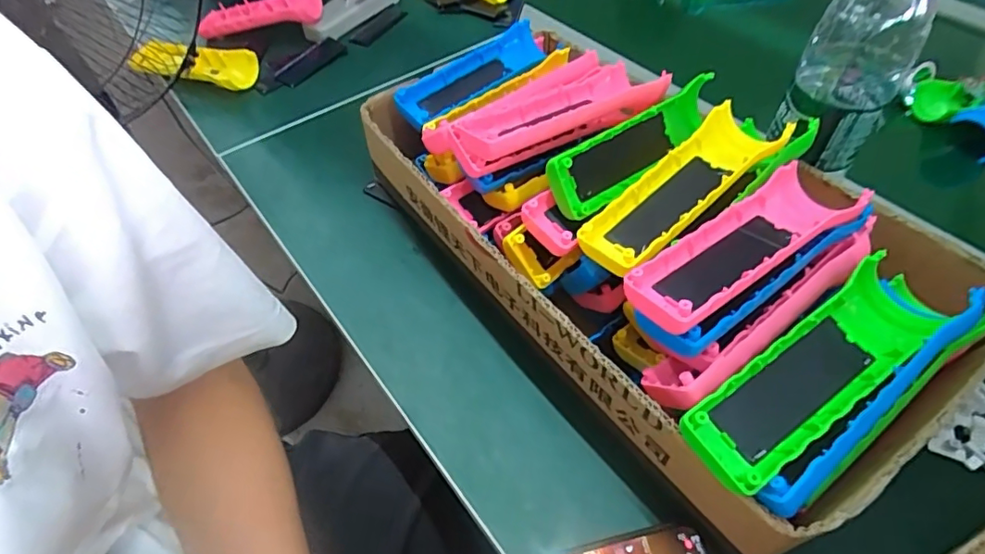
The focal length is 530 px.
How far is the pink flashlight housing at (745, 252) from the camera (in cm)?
29.7
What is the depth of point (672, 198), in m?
0.315
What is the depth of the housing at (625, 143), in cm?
35.9
